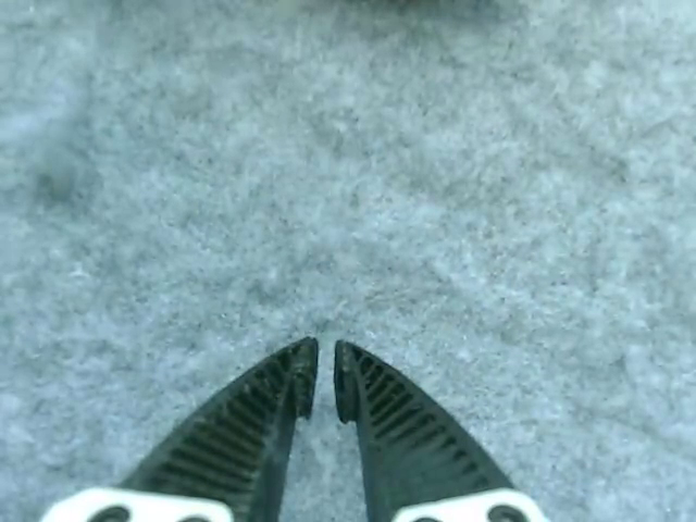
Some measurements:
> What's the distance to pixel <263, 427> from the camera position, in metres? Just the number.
0.092
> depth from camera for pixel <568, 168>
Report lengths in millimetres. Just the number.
145
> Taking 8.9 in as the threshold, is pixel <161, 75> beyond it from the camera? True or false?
False
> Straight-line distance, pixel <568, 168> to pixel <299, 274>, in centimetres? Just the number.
8.4
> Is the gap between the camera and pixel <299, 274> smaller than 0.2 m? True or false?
True
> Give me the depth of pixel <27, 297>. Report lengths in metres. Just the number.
0.128
